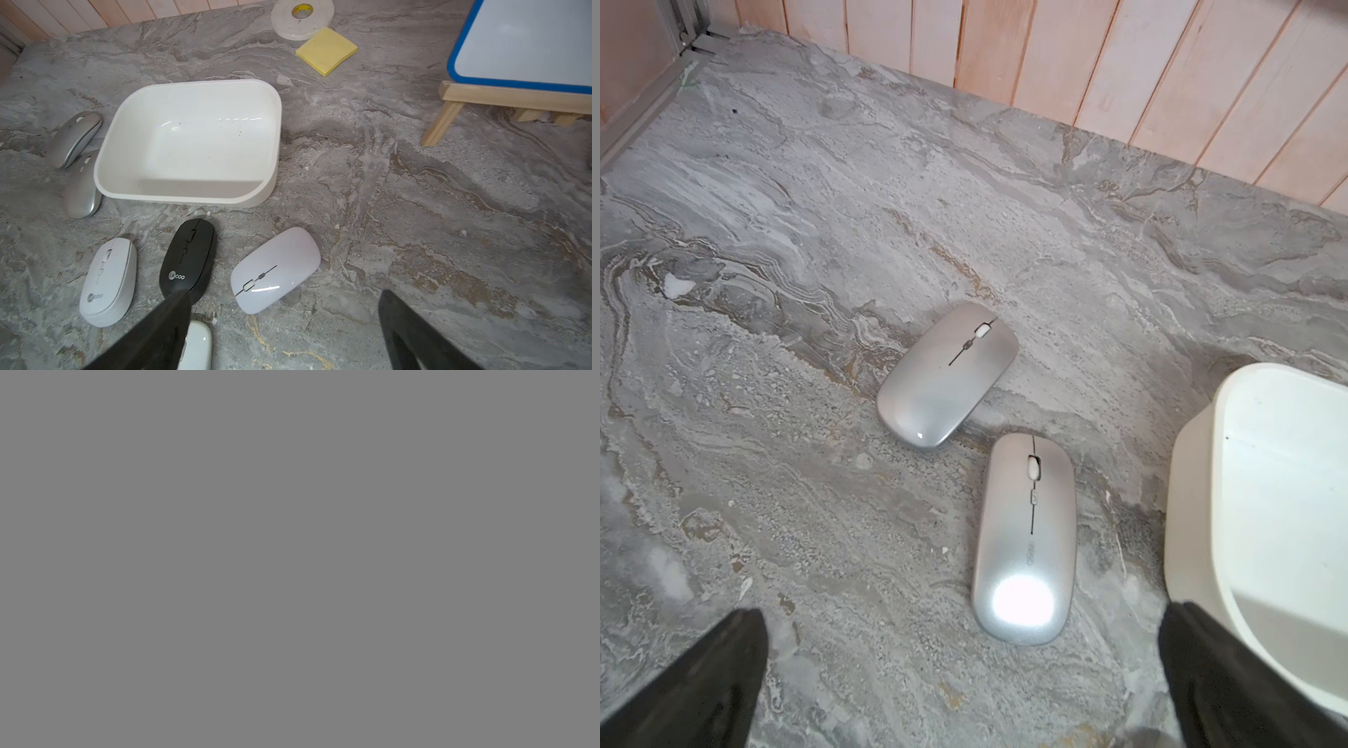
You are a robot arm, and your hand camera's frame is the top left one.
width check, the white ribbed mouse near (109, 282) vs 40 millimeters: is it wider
Yes.
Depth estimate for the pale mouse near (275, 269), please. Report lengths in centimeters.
The camera is 23.9 centimeters from the pale mouse near (275, 269).
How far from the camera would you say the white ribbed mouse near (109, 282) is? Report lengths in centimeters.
About 26.0 centimeters.
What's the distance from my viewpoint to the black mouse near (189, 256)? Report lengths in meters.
Maybe 0.254 meters.
